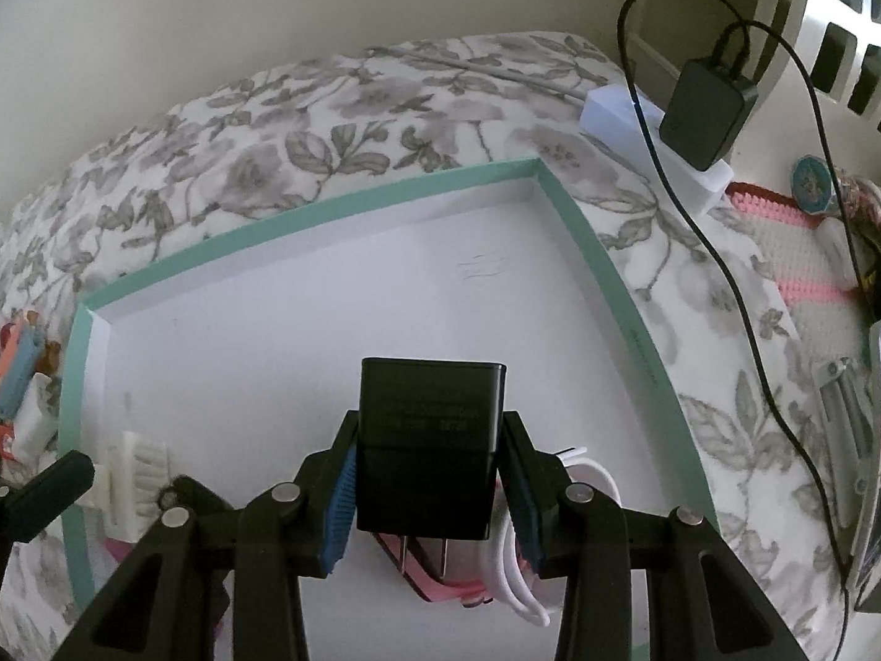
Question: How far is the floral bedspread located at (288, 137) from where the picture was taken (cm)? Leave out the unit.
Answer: 23.9

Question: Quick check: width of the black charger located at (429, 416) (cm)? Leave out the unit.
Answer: 3.8

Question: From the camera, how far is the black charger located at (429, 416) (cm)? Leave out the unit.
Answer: 10.0

